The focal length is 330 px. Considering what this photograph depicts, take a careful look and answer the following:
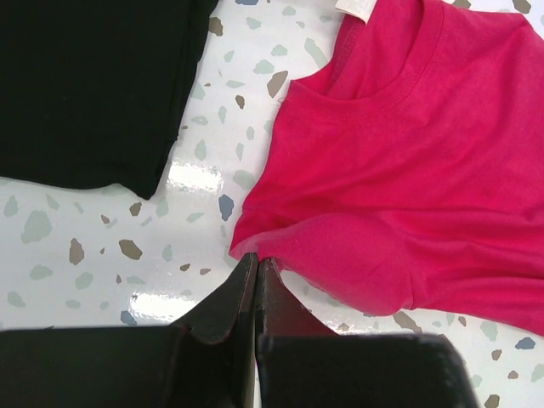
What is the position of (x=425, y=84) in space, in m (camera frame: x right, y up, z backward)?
(0.132, 0.109, -0.293)

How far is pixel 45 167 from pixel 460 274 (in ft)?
1.16

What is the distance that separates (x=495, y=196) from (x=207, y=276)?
10.37 inches

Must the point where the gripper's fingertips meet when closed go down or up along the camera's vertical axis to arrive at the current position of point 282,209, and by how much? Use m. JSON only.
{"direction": "up", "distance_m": 0.022}

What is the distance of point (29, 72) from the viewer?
0.815 ft

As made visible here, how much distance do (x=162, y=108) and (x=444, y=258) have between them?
0.27 m

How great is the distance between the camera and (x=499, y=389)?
294mm

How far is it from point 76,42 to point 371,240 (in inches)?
10.99

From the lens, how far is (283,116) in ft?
0.92

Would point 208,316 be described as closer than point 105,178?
Yes

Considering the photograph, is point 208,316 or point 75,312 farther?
point 75,312

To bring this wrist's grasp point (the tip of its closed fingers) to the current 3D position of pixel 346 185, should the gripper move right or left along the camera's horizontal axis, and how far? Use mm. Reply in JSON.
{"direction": "right", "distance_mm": 66}

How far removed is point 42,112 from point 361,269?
0.28m

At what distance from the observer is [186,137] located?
0.914 ft

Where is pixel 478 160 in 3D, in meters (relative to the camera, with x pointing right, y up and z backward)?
(0.179, 0.042, -0.294)

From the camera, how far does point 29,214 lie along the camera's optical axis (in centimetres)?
26.3

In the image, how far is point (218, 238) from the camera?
27.7cm

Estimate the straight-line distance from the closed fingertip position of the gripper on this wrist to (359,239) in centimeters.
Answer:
14.1

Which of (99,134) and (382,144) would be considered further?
(382,144)

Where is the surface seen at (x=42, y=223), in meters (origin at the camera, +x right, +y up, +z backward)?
(-0.188, -0.014, -0.263)

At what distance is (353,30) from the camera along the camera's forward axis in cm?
27.3

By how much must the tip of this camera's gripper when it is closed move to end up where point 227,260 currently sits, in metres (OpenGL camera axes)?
(-0.034, -0.020, -0.128)

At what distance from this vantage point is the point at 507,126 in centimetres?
29.5

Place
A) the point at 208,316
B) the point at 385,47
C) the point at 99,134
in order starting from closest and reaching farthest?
the point at 208,316 → the point at 99,134 → the point at 385,47

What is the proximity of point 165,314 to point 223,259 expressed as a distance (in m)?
0.06

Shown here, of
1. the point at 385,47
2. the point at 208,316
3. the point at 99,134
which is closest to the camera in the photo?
the point at 208,316

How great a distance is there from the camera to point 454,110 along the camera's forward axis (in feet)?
0.96
